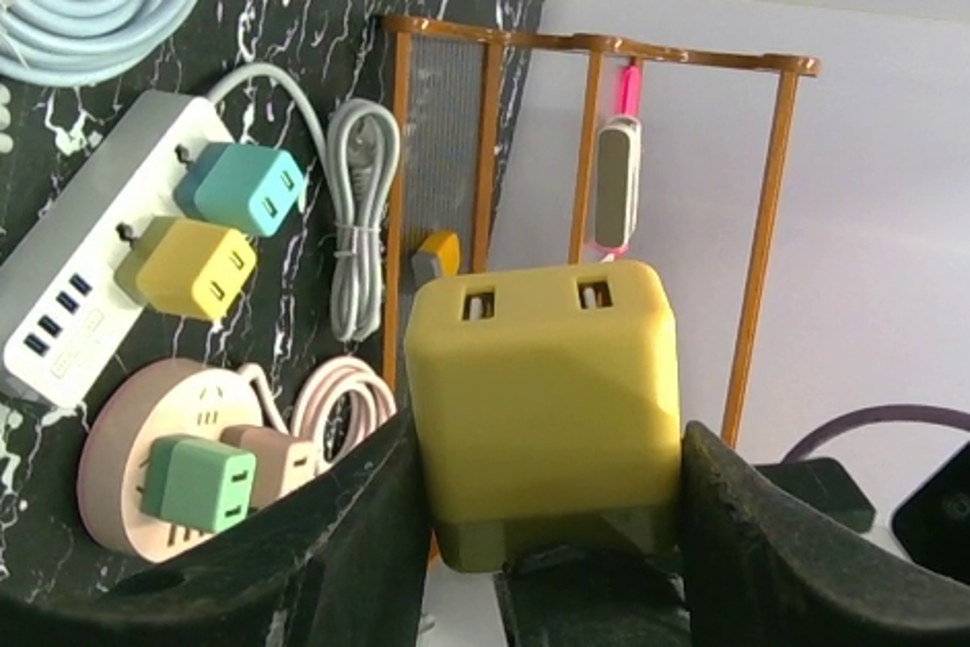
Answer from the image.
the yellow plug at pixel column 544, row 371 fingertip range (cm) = 3.5
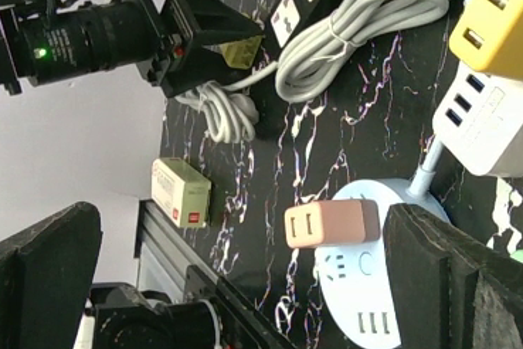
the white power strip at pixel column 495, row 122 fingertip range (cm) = 17.4
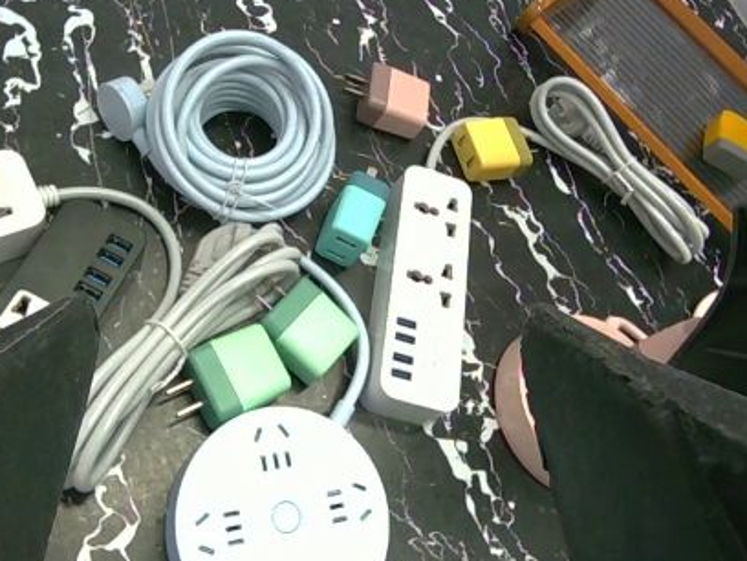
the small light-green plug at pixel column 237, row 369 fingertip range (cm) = 23.3
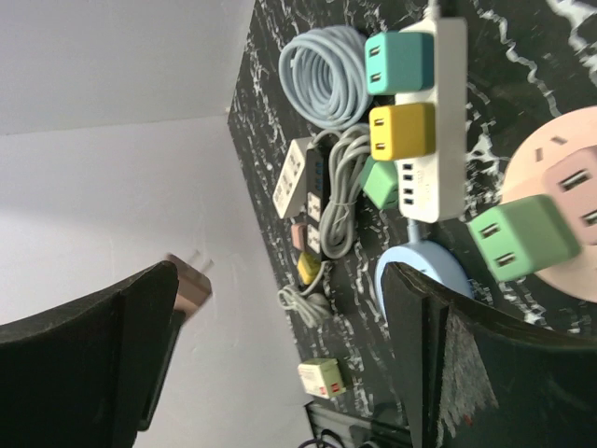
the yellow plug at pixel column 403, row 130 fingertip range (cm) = 17.1
